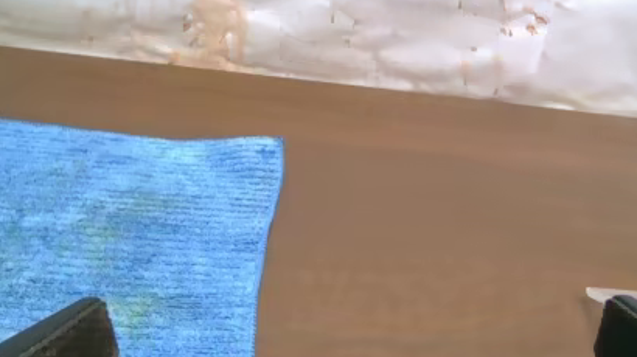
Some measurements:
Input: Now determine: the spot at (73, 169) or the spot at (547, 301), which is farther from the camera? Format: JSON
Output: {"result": "spot at (73, 169)"}
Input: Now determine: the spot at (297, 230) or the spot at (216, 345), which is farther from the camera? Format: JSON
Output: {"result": "spot at (297, 230)"}
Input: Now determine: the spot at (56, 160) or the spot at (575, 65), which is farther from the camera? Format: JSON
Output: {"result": "spot at (575, 65)"}
